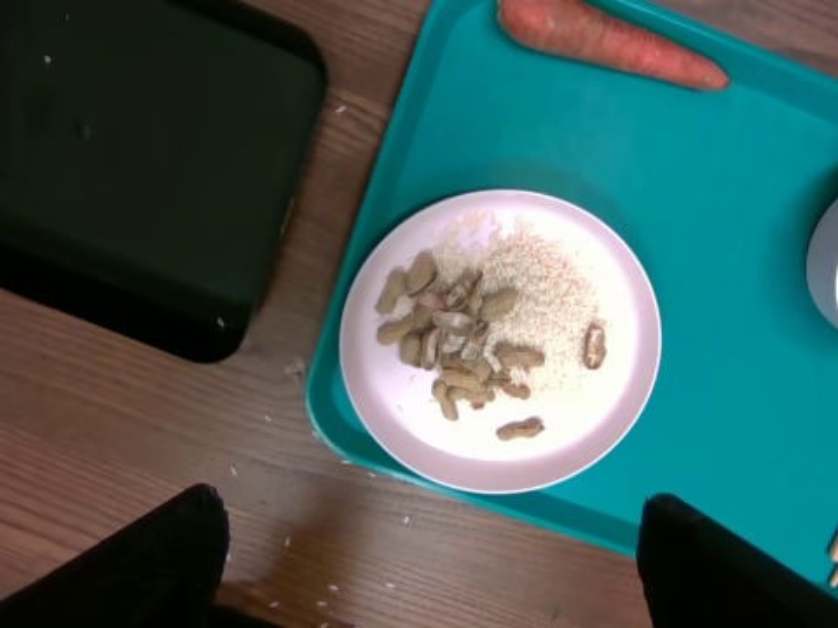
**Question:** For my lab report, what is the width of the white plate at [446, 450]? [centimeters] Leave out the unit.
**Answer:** 18.7

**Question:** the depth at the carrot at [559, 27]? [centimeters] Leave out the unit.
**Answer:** 27.9

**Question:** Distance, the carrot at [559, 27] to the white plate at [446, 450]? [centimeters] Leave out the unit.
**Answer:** 25.1

